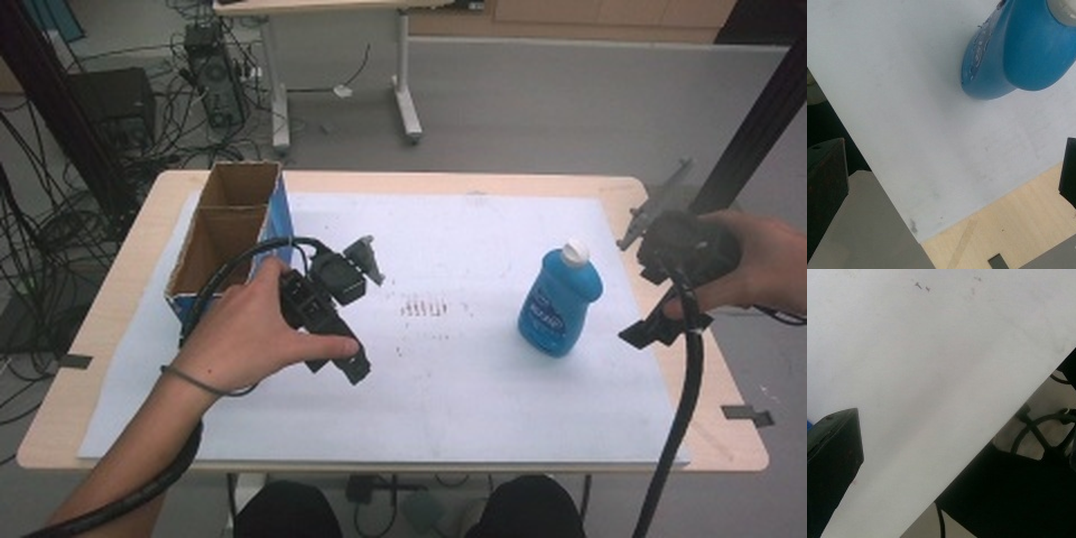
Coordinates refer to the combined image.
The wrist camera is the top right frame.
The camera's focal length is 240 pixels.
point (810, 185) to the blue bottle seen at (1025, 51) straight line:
148 millimeters.
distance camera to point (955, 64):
327 millimeters.
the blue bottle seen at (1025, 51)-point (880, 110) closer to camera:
The blue bottle seen at (1025, 51).
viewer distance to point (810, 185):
68 millimeters.
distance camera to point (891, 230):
1143 millimeters.
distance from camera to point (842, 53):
320 millimeters.
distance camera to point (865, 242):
1147 millimeters.
